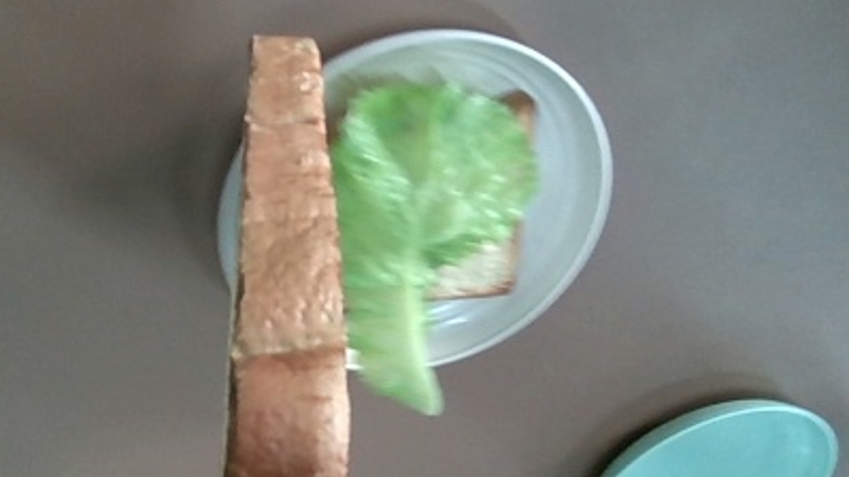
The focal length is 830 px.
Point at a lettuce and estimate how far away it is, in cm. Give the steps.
Position in the image: (433, 160)
Endpoints: (355, 348), (468, 90)
Size in the image = sqrt((468 - 355)^2 + (348 - 90)^2) = 282 px
True size: about 13.5 cm
Distance = focal length * true size / size in the image = 830 * 13.5 / 282 = 39.7 cm
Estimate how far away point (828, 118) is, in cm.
45.0
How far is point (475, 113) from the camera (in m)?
0.38
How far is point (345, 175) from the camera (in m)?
0.37
